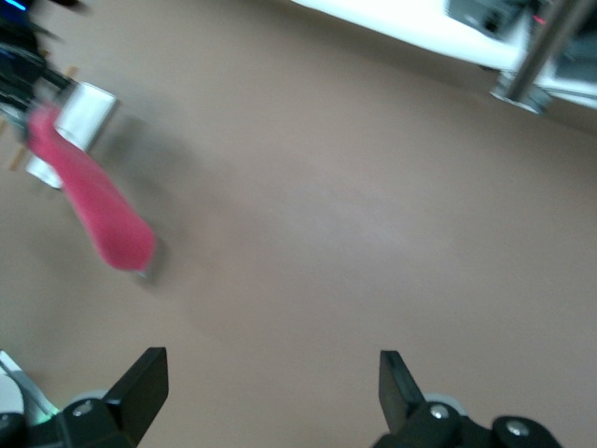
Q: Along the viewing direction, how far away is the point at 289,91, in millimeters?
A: roughly 713 mm
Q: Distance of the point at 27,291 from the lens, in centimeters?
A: roughly 75.2 cm
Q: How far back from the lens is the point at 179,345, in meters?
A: roughly 0.645 m
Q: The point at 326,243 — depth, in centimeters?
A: roughly 62.5 cm
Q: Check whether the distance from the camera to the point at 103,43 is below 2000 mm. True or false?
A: true
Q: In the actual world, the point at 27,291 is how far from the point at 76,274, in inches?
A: roughly 4.9 in
